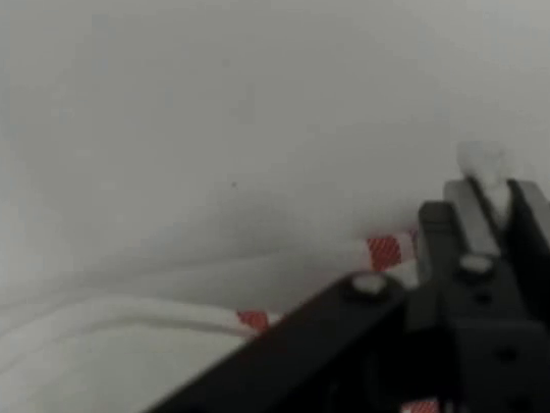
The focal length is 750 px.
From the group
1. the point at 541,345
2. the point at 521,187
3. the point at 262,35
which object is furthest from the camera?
the point at 262,35

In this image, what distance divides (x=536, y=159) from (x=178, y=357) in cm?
13.7

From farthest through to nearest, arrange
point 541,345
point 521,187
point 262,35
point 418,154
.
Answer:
point 418,154 → point 262,35 → point 521,187 → point 541,345

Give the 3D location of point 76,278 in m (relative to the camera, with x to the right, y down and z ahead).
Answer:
(-0.061, 0.022, 0.245)

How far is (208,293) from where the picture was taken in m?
0.251

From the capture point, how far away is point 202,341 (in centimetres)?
24.6

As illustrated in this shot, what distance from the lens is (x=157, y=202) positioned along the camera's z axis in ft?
0.786

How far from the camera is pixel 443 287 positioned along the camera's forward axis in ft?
0.411

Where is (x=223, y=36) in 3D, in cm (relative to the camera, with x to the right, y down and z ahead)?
(-1.5, -5.1, 22.4)

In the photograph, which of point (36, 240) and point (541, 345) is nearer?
point (541, 345)

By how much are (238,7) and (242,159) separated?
0.047 metres

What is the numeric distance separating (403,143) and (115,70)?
93mm

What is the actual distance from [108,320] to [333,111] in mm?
96

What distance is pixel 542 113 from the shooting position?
0.809ft

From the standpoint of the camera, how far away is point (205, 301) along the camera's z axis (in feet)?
0.827

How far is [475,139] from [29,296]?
152mm

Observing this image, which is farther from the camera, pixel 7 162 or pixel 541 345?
pixel 7 162

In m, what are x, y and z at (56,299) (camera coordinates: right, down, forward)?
(-0.068, 0.028, 0.246)

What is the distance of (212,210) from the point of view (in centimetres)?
24.3

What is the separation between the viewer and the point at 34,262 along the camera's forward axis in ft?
0.791

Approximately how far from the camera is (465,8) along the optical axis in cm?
23.1

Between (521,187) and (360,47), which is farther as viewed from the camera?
(360,47)

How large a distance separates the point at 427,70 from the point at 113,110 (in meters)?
0.098
